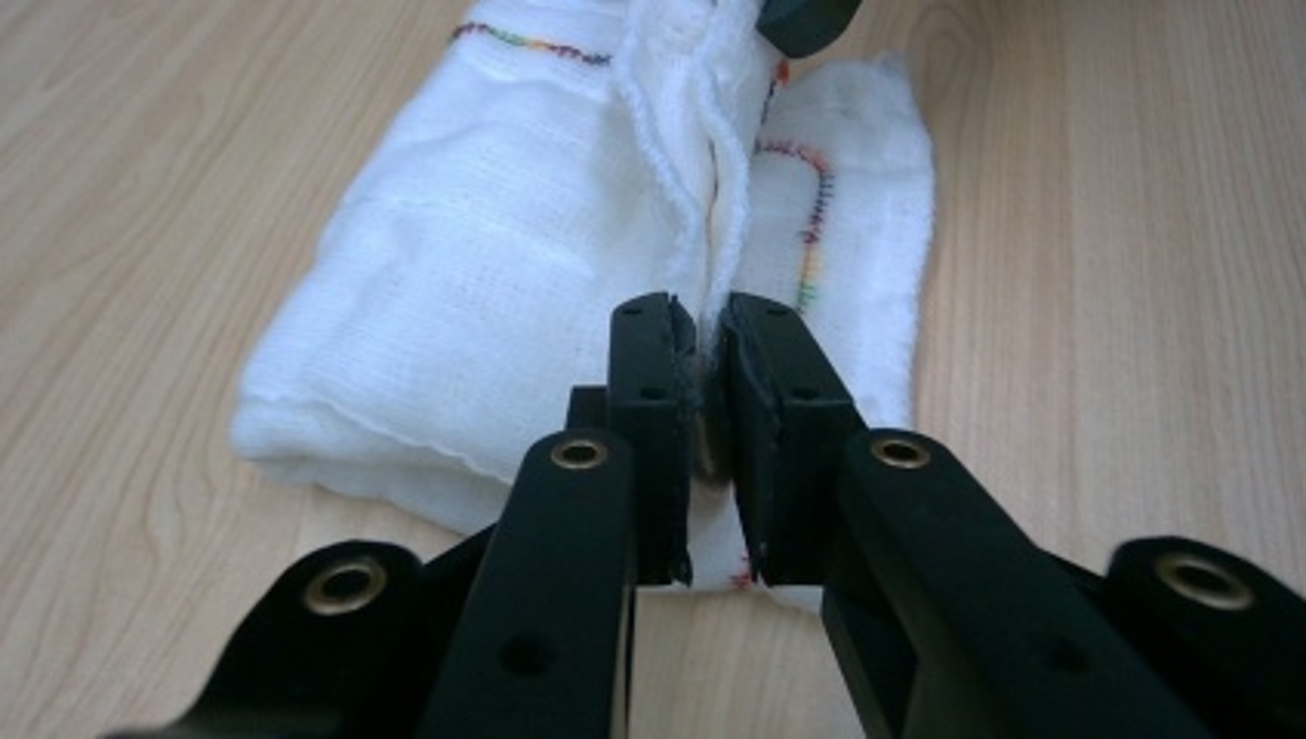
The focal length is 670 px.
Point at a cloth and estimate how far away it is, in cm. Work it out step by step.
Position in the image: (583, 180)
Edge pixels: (315, 266), (919, 266)
Apparent size = 919 - 315 = 604 px
Actual size ≈ 13.6 cm
Distance from the camera = focal length × actual size / apparent size = 670 × 13.6 / 604 = 15.1 cm
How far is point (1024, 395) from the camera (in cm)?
15.0
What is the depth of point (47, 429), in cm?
16.8
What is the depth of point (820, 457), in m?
0.08
